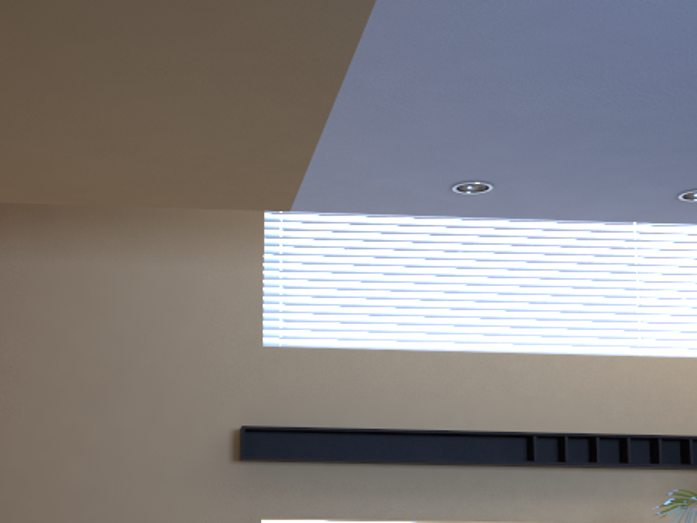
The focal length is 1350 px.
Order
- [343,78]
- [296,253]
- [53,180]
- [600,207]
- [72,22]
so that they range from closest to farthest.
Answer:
1. [72,22]
2. [343,78]
3. [53,180]
4. [600,207]
5. [296,253]

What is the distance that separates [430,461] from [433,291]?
1.38 metres

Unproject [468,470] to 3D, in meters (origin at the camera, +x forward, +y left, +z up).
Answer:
(9.06, -0.80, -1.40)

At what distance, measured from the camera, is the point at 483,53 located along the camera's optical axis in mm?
5298

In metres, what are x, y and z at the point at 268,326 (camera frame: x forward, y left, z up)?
(9.44, 0.57, -0.45)

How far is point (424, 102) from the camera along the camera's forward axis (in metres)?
5.83

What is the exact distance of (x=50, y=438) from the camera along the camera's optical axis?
28.5ft

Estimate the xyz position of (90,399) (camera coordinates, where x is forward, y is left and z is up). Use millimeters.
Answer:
(8789, 1708, -910)

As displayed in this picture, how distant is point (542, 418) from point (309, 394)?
160 cm

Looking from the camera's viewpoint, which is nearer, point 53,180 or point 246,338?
point 53,180

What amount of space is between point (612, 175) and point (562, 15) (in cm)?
209

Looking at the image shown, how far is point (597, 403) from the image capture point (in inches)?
366

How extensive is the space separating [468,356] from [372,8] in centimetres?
470

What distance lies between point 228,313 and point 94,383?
39.9 inches

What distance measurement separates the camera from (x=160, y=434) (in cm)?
881

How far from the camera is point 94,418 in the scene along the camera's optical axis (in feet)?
28.8

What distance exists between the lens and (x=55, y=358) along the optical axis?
28.9ft

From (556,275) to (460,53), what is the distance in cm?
476

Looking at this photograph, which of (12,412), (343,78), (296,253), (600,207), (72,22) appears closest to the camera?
(72,22)

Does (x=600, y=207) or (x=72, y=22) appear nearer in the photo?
(x=72, y=22)

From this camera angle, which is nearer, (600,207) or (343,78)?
(343,78)

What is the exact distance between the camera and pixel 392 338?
9550 mm

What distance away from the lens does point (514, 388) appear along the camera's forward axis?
30.3 ft
